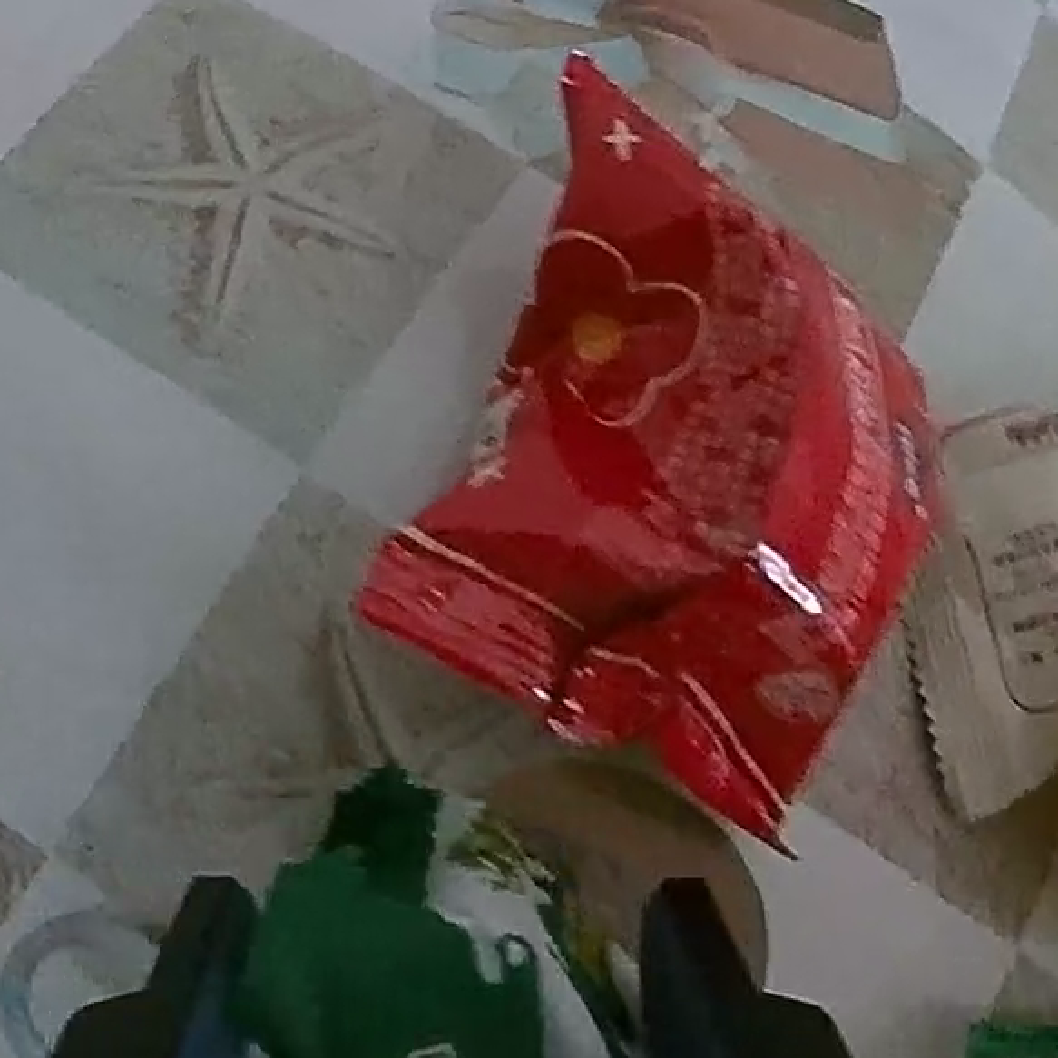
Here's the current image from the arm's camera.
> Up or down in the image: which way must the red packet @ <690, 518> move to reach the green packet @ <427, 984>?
Down.
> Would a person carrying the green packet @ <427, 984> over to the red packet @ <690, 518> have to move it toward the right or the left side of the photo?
Right.
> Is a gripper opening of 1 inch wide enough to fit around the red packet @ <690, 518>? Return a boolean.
False
